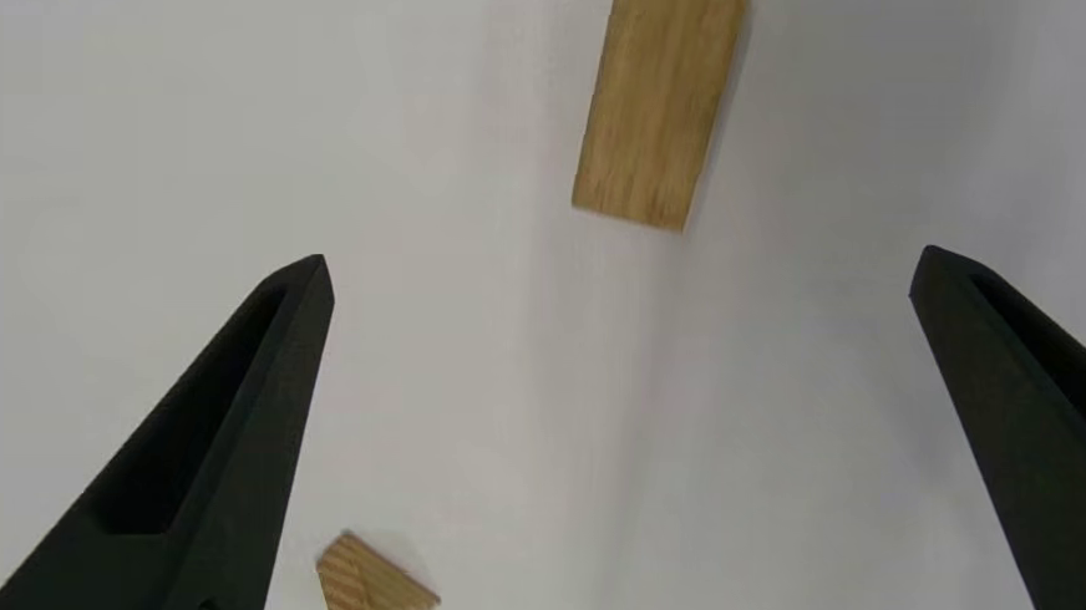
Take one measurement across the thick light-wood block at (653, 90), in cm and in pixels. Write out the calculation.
Actual size: about 2.8 cm
Edge pixels: (598, 77), (719, 106)
Size in the image = sqrt((719 - 598)^2 + (106 - 77)^2) = 124 px
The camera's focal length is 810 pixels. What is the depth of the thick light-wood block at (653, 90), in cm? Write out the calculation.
Distance from the camera = focal length * actual size / size in the image = 810 * 2.8 / 124 = 18.3 cm
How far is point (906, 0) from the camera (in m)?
0.19
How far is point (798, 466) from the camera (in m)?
0.26
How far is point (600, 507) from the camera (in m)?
0.28
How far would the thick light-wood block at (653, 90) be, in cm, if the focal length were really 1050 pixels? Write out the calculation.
Distance from the camera = focal length * actual size / size in the image = 1050 * 2.8 / 124 = 23.7 cm
